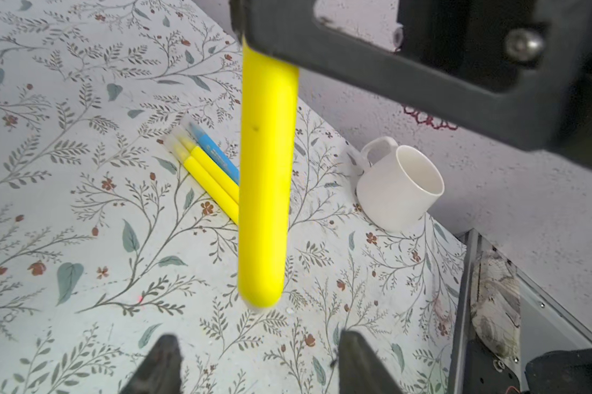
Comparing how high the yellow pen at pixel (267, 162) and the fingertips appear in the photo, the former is higher.
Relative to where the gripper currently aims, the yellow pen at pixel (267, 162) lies 0.0 in left and 2.0 in up.
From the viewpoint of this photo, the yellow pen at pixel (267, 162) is 3.0 in away.
